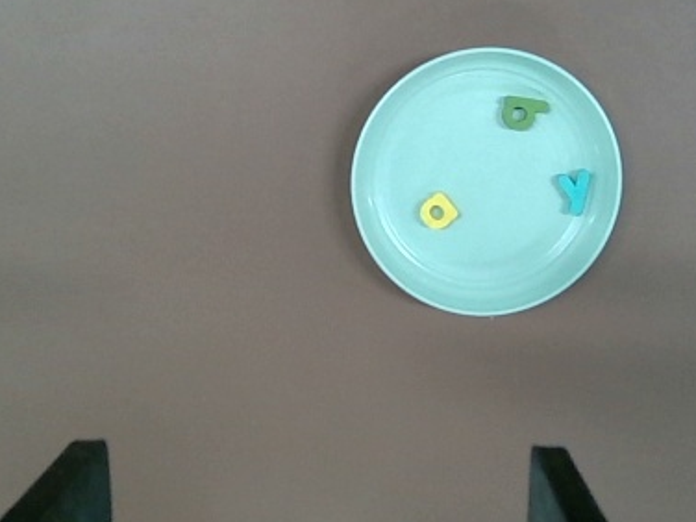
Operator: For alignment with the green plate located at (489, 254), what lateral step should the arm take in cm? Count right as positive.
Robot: 10.4
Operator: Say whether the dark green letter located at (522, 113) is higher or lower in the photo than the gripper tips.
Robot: higher
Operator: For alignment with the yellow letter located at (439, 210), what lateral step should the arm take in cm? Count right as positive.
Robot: 6.5
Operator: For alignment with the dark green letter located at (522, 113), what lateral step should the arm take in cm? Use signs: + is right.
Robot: 12.6
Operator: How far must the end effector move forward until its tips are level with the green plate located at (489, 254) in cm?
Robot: 38.8
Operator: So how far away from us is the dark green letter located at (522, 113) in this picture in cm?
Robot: 53.3
